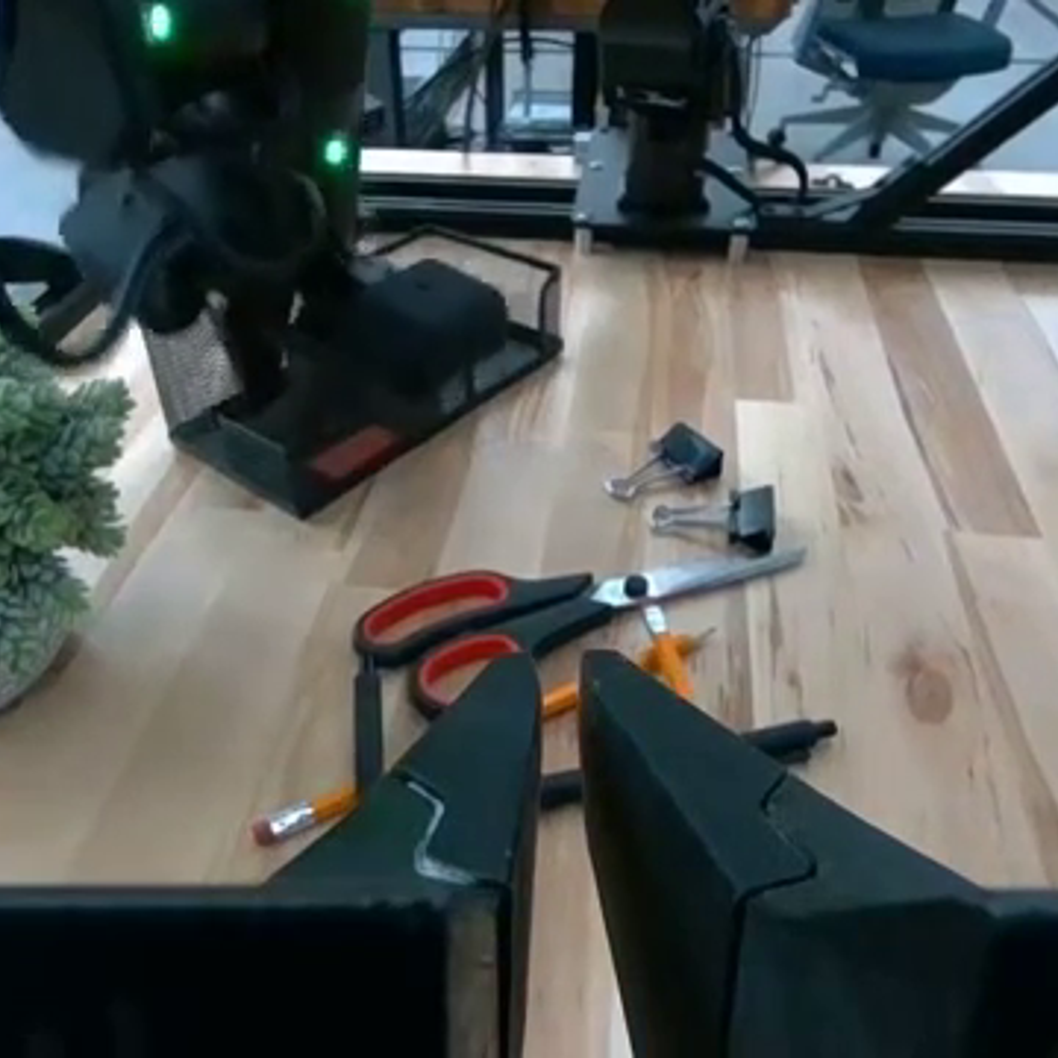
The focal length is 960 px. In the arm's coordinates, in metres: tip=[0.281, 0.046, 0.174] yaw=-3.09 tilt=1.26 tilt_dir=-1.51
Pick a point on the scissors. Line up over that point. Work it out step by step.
Scissors: at (512, 615)
Going straight down, the gripper lands: below the picture
Offset right in the picture ≈ -0.007 m
Offset up in the picture ≈ 0.212 m
Picture right, in the arm's axes = (cos(yaw), sin(yaw)) = (cos(-3.09), sin(-3.09)) = (-0.999, -0.052)
Picture up, in the arm's axes = (-sin(yaw), cos(yaw)) = (0.052, -0.999)
Move = offset right × picture right + offset up × picture up = -0.007 × (-0.999, -0.052) + 0.212 × (0.052, -0.999) = (0.018, -0.211) m
Goal = tip + move = (0.281, 0.046) + (0.018, -0.211) = (0.299, -0.165) m
Length of the move = √(0.018² + (-0.211)²) = 0.212 m
Lined up to begin with (within 0.02 m)? 0.212 ≥ 0.02, so no
